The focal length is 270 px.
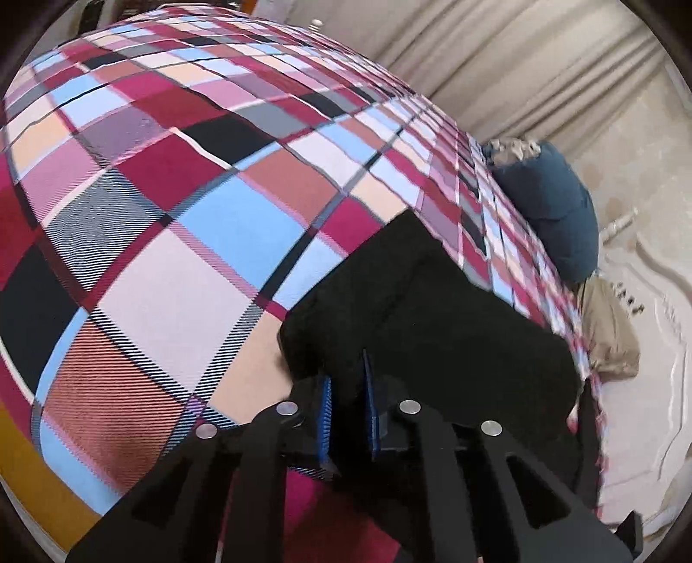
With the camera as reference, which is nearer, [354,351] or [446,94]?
[354,351]

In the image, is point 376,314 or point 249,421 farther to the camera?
point 376,314

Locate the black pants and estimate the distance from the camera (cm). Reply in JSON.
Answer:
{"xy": [433, 321], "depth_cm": 16.1}

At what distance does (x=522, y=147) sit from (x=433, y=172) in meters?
0.567

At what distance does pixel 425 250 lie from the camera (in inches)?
7.77

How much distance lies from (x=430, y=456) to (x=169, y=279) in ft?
0.406

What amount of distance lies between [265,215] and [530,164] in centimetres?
80.2

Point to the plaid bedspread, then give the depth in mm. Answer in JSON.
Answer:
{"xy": [173, 217], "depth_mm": 117}

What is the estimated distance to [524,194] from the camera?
0.651 m

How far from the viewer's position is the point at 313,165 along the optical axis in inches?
7.96

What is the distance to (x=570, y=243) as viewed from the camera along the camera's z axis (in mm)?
630

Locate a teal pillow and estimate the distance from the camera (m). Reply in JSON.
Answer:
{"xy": [558, 217], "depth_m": 0.616}

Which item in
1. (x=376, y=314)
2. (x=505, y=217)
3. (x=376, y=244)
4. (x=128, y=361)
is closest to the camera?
(x=128, y=361)

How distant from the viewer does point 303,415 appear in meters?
0.074

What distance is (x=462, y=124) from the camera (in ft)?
3.875

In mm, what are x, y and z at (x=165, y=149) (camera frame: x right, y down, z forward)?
(-122, -94, 129)

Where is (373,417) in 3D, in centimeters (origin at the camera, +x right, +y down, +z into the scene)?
(0.8, 3.8, 7.3)

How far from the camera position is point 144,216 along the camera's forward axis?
0.349ft

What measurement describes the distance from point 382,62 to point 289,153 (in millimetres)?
1397

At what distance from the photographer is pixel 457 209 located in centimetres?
34.1
